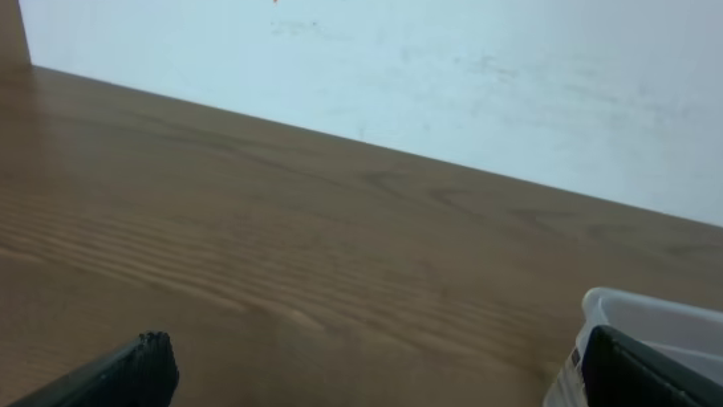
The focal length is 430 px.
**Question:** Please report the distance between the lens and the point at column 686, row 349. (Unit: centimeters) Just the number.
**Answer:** 28

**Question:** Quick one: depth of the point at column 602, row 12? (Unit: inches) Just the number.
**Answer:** 19

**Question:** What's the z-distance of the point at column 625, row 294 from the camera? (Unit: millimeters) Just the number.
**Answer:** 267

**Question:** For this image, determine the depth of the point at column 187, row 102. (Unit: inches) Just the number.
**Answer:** 24

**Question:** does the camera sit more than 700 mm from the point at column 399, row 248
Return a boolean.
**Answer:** False

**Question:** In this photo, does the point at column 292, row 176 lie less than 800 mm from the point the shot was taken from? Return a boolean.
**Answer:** True

